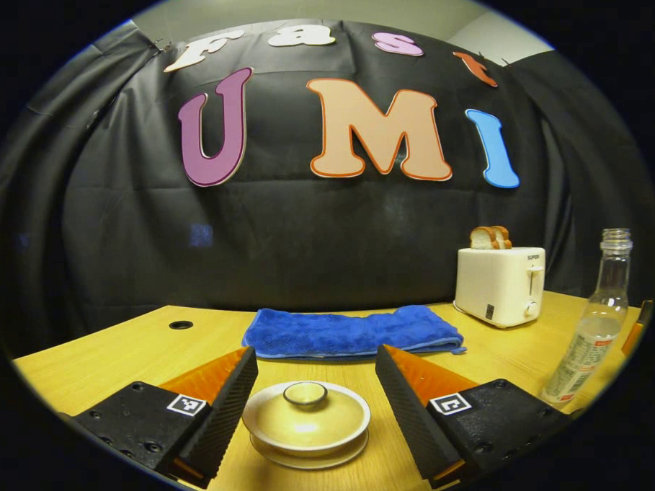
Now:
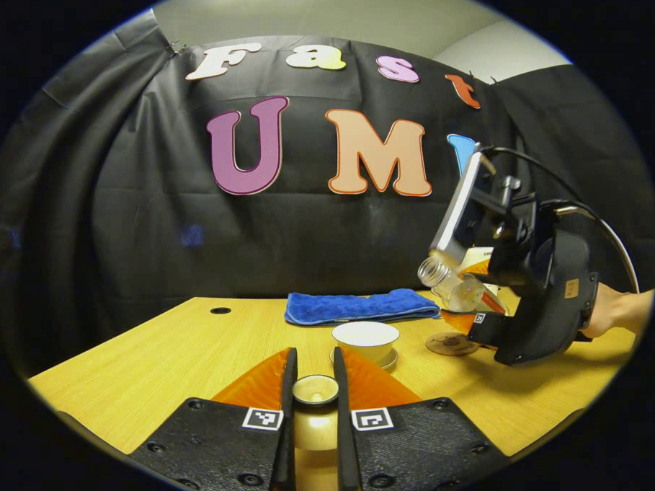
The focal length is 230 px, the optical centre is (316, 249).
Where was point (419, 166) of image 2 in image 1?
[434, 142]
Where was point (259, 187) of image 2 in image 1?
[224, 173]
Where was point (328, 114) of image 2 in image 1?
[310, 85]
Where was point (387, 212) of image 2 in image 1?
[394, 201]
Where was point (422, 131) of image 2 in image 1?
[434, 103]
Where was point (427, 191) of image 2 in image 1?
[447, 174]
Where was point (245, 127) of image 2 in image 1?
[214, 109]
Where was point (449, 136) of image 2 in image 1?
[467, 111]
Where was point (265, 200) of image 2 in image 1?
[236, 191]
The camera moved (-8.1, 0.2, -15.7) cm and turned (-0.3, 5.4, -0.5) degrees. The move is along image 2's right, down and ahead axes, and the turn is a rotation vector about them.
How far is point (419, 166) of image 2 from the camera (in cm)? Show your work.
Same point in image 1: (434, 142)
Lens distortion: too large to triangulate
Depth ~ 63.6 cm
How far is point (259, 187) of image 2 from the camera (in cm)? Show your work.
Same point in image 1: (224, 173)
Lens distortion: too large to triangulate
Depth ~ 58.2 cm
